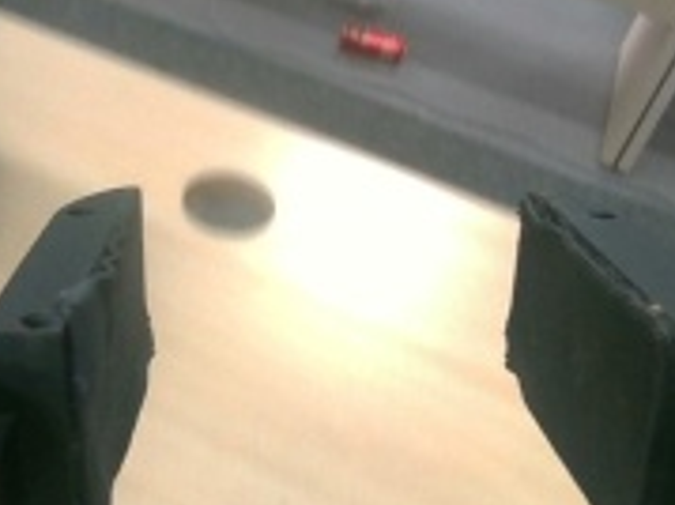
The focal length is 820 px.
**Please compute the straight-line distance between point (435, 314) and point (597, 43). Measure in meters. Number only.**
1.830

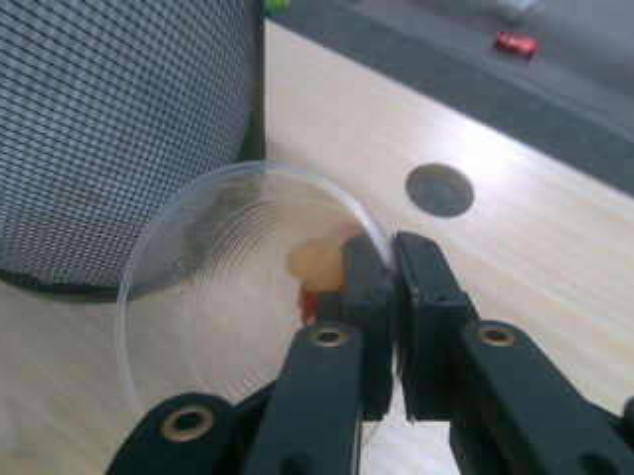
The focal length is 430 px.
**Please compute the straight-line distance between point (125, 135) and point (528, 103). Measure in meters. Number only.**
1.415

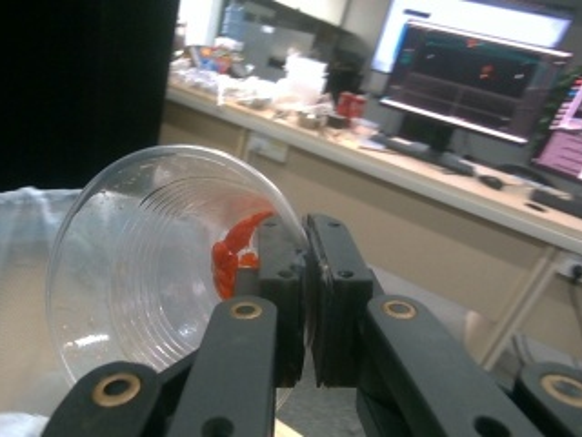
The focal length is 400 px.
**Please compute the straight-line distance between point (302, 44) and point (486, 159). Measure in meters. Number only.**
1.409

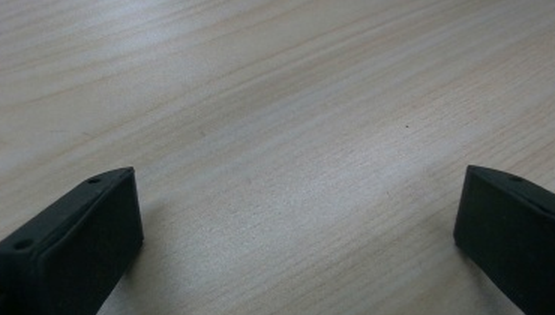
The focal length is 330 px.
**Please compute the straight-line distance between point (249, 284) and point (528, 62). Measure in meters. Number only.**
0.165

